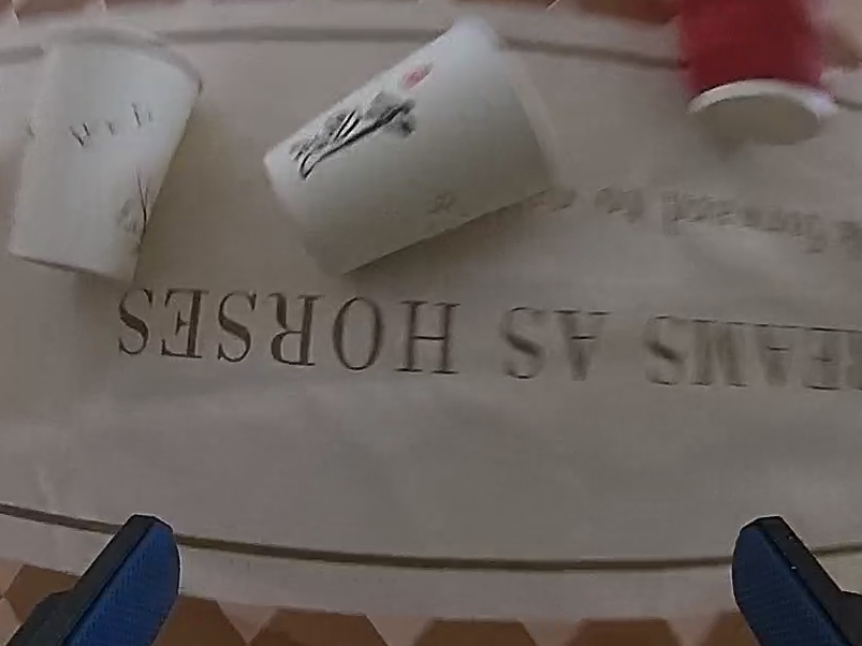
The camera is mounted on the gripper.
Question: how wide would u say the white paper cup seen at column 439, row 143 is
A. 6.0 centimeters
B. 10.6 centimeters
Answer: A

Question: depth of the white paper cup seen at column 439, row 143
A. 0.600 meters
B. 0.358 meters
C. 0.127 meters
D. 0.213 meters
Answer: D

